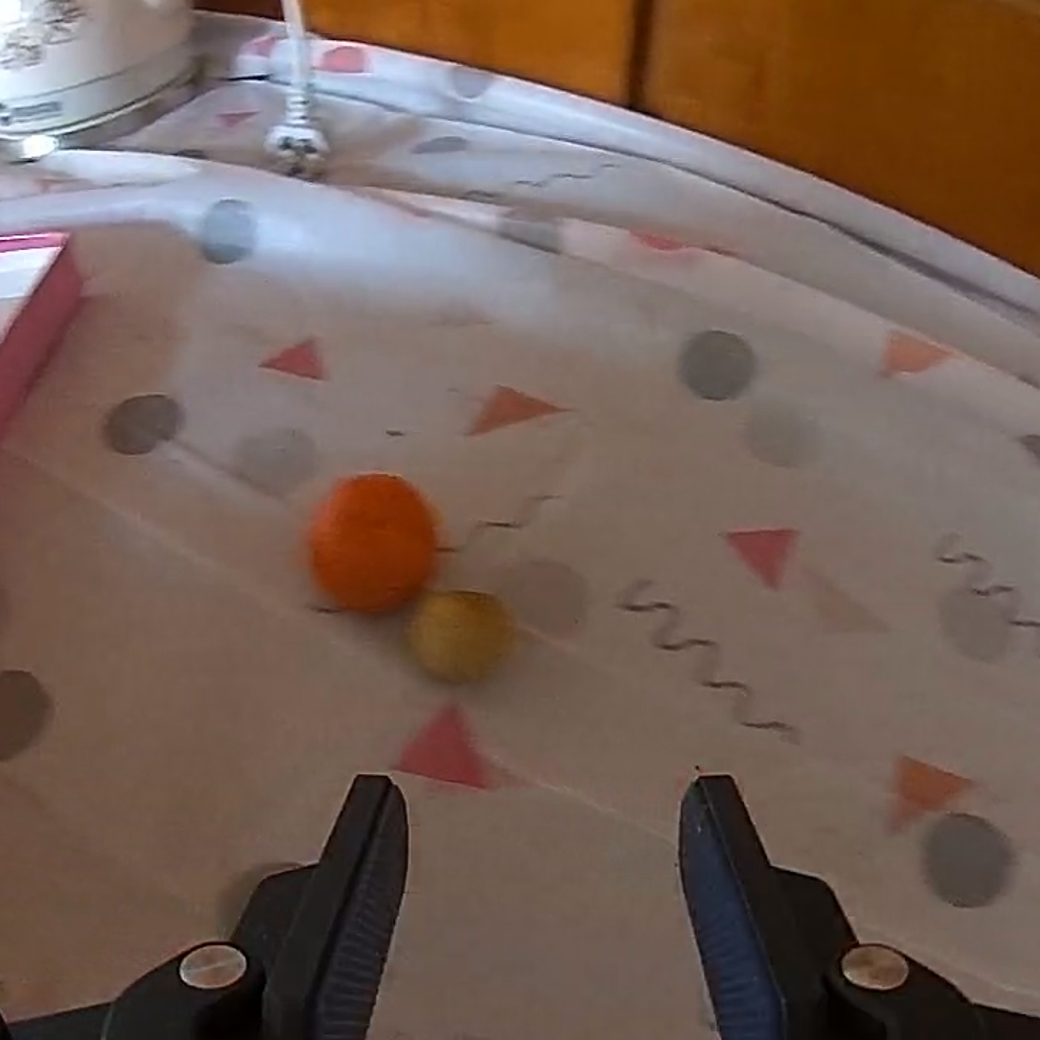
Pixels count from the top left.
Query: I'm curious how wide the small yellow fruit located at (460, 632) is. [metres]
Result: 0.031
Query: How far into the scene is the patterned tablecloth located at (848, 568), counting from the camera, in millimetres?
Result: 285
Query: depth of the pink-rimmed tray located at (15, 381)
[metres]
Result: 0.291
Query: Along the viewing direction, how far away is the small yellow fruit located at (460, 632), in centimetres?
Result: 23.5
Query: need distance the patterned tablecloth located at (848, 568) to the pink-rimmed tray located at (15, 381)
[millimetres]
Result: 312
